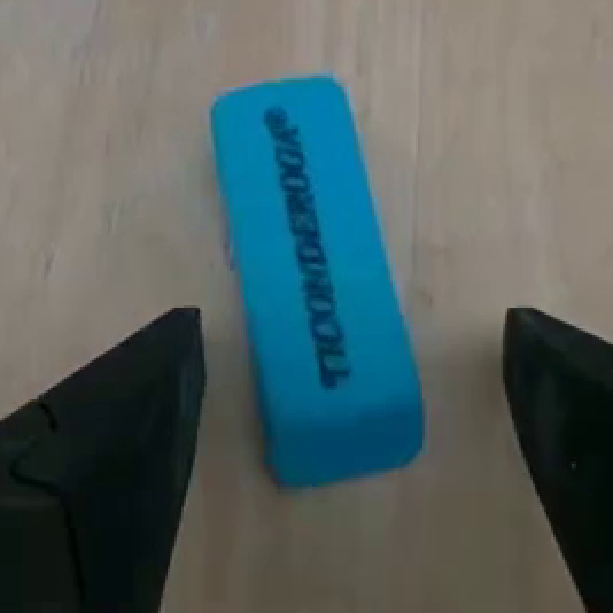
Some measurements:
the blue eraser located at column 324, row 313 tip-to-tip length - 6 centimetres.
